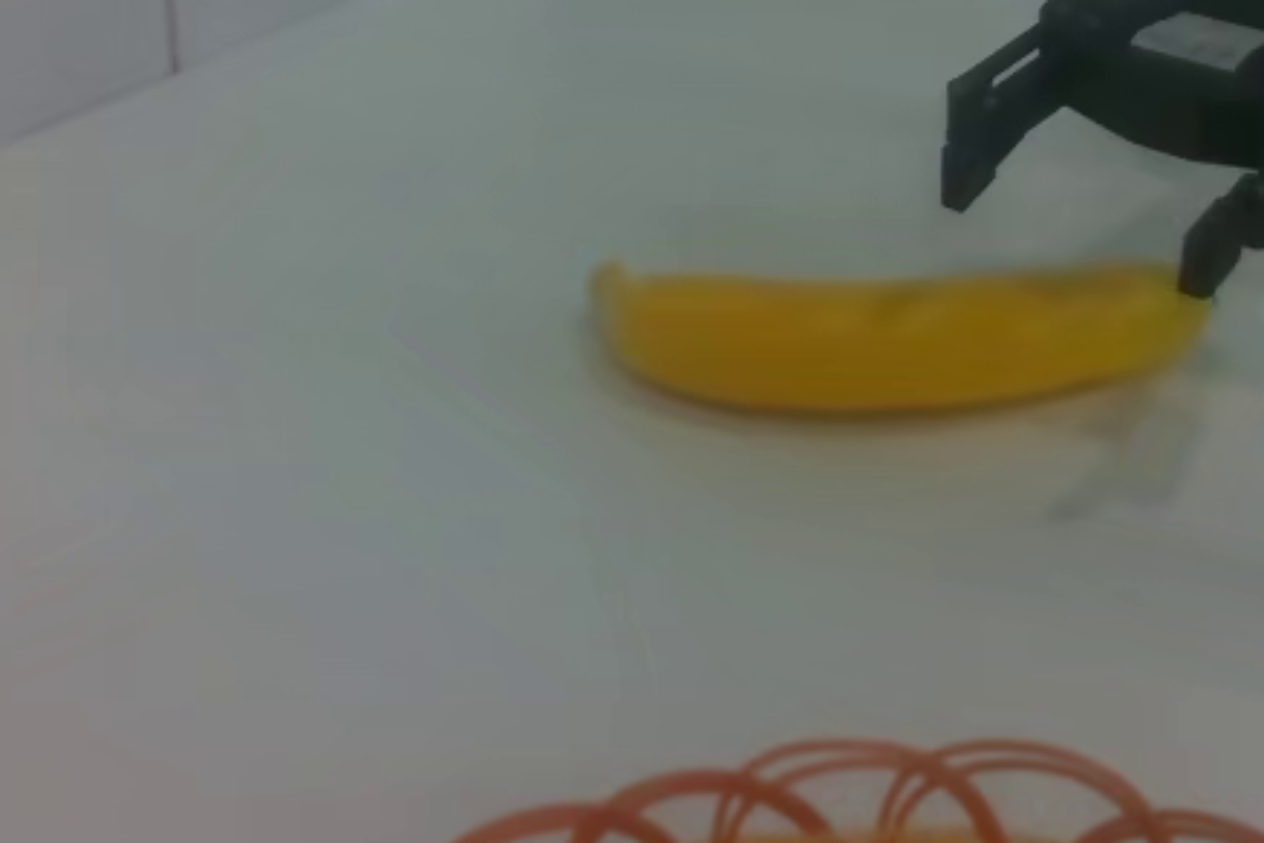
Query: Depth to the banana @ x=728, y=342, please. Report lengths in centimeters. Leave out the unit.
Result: 50.2
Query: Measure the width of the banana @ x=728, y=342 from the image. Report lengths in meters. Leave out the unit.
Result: 0.038
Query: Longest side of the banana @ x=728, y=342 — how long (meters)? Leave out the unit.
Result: 0.178
